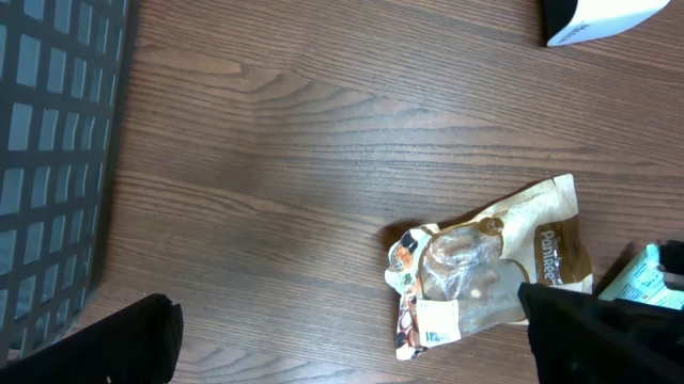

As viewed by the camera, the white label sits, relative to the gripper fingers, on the right.
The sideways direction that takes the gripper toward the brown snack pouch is right.
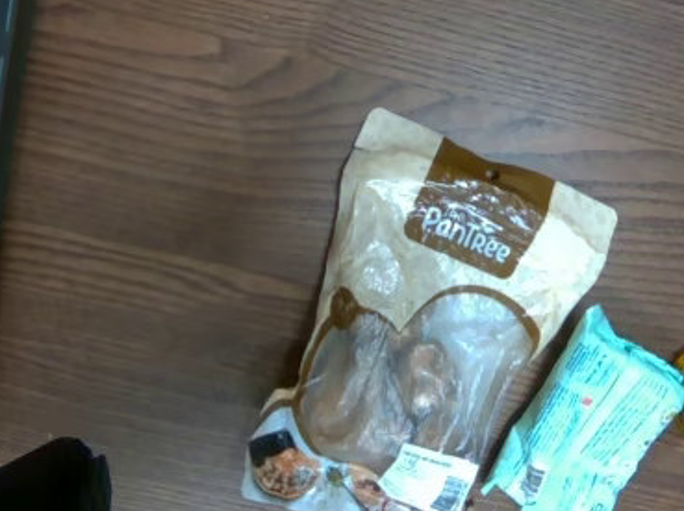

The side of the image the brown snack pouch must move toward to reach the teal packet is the right.
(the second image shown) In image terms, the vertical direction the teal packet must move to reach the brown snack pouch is up.
